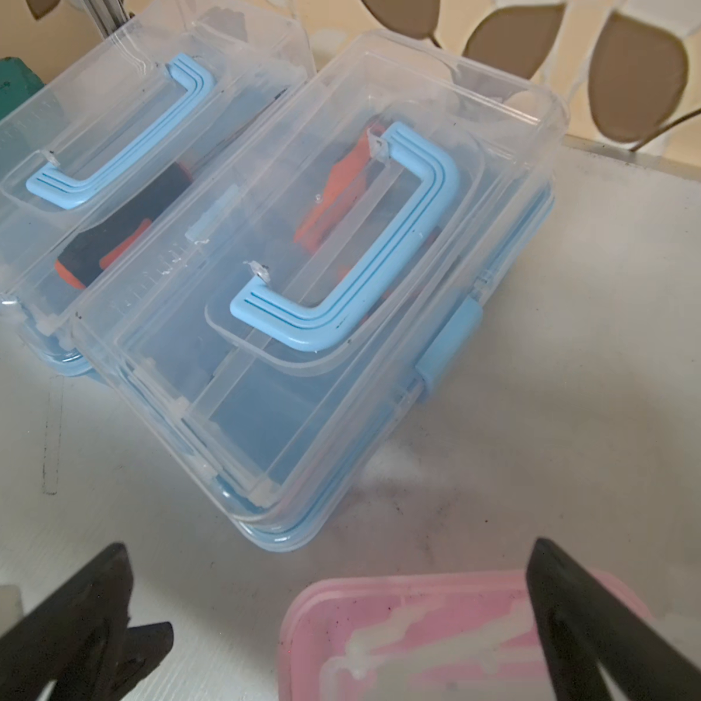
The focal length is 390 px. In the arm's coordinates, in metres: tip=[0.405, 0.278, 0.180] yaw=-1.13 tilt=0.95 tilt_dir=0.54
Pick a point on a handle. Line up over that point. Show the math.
Handle: pixel (312, 329)
Spot straight below the gripper: (353, 568)
Gap right in the image ~ -0.008 m
Gap up in the image ~ 0.086 m
Image right, in the arm's axes = (cos(yaw), sin(yaw)) = (cos(-1.13), sin(-1.13)) = (0.427, -0.904)
Image up, in the arm's axes = (-sin(yaw), cos(yaw)) = (0.904, 0.427)
Move = gap right * image right + gap up * image up = -0.008 * (0.427, -0.904) + 0.086 * (0.904, 0.427) = (0.074, 0.044) m
Goal = tip + move = (0.405, 0.278) + (0.074, 0.044) = (0.479, 0.322) m
Length of the move = sqrt(0.074**2 + 0.044**2) = 0.086 m
Lined up before the move (within 0.02 m)? 0.086 >= 0.02, so no
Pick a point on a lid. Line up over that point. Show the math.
Lid: pixel (261, 322)
Spot straight below the gripper: (353, 568)
Gap right in the image ~ -0.031 m
Gap up in the image ~ 0.091 m
Image right, in the arm's axes = (cos(yaw), sin(yaw)) = (cos(-1.13), sin(-1.13)) = (0.427, -0.904)
Image up, in the arm's axes = (-sin(yaw), cos(yaw)) = (0.904, 0.427)
Move = gap right * image right + gap up * image up = -0.031 * (0.427, -0.904) + 0.091 * (0.904, 0.427) = (0.069, 0.067) m
Goal = tip + move = (0.405, 0.278) + (0.069, 0.067) = (0.474, 0.345) m
Length of the move = sqrt(0.069**2 + 0.067**2) = 0.096 m
Lined up before the move (within 0.02 m)? 0.096 >= 0.02, so no
